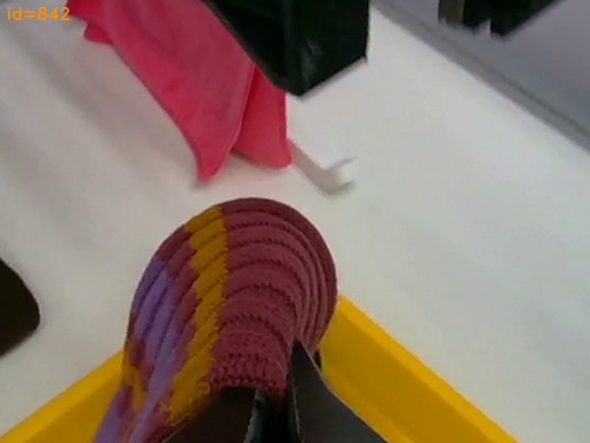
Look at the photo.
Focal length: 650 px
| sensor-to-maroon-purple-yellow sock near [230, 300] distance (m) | 0.130 |
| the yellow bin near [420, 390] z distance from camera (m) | 0.384 |
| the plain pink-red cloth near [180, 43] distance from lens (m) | 0.581 |
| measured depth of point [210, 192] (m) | 0.540 |
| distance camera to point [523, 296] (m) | 0.513 |
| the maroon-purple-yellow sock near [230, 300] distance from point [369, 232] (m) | 0.412 |
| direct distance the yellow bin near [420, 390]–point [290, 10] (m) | 0.303 |
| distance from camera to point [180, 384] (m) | 0.115 |
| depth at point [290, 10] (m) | 0.128 |
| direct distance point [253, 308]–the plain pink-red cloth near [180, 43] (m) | 0.494 |
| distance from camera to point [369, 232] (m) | 0.535 |
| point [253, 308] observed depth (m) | 0.127 |
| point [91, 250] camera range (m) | 0.483 |
